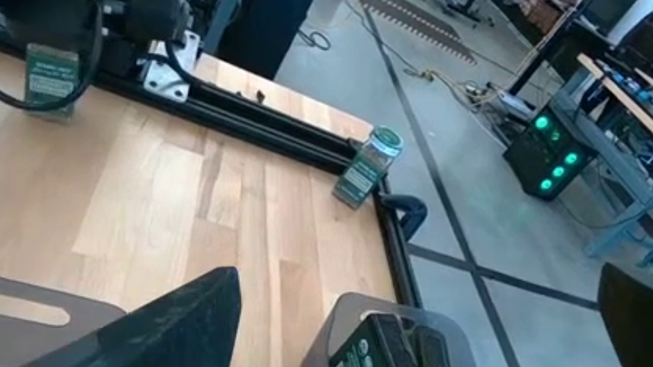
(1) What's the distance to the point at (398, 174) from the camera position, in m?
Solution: Looks like 2.588 m.
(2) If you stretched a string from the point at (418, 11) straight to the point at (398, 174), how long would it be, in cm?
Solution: approx 313.8 cm
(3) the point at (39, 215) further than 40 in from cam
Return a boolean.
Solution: False
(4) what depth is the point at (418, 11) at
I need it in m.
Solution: That's 5.168 m.
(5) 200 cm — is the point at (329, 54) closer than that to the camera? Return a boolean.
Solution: False
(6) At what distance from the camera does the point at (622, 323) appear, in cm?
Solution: The point at (622, 323) sits about 9.3 cm away.
